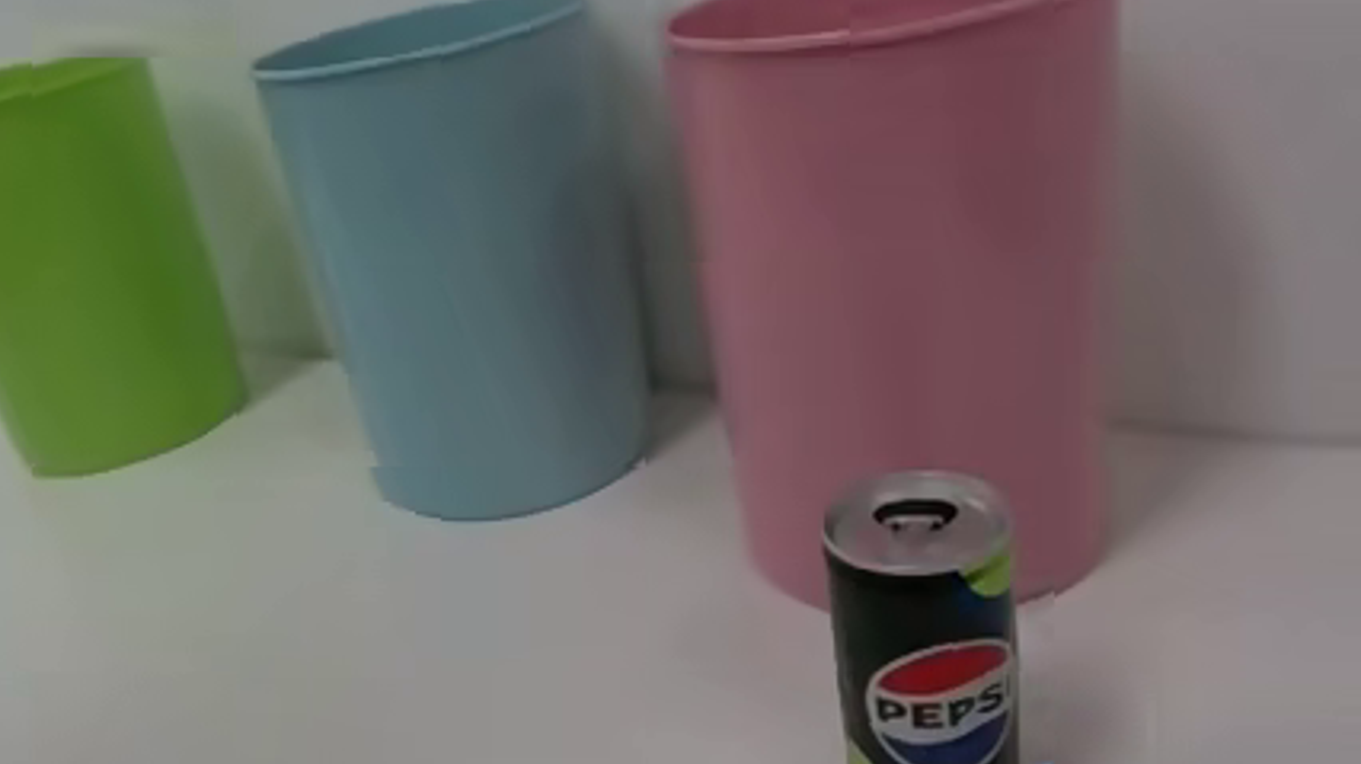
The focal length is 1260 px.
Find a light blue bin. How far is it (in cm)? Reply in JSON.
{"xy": [468, 250], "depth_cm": 55.3}
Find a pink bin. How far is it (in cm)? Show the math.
Location: (905, 244)
Endpoints: (704, 281), (1106, 269)
Apparent span = sqrt((1106 - 704)^2 + (281 - 269)^2) = 402 px
Real span: about 14.2 cm
Depth = focal length * real span / apparent span = 1260 * 14.2 / 402 = 44.5 cm
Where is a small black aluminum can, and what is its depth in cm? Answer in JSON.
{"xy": [924, 708], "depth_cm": 35.1}
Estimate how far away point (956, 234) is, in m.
0.41
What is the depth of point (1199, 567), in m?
0.48
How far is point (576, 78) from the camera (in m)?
0.55
